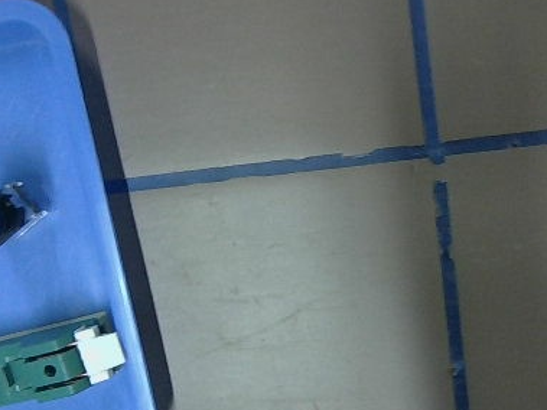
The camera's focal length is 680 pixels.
> Let me check the distance from the spot at (253, 117) to the spot at (348, 277). [centimeters]
13 centimeters.
> Let me check the distance from the spot at (22, 158) to the spot at (159, 129). [centimeters]
10 centimeters.
> Let me check the distance from the spot at (172, 44) to the spot at (339, 186). [centimeters]
14 centimeters.
> What's the depth of the spot at (290, 15) in this frame in centimeters?
43 centimeters.
> how far away is the spot at (339, 186) from the camera in this shot
[centimeters]
46 centimeters.
> the depth at the spot at (348, 277) in centimeters?
47 centimeters.
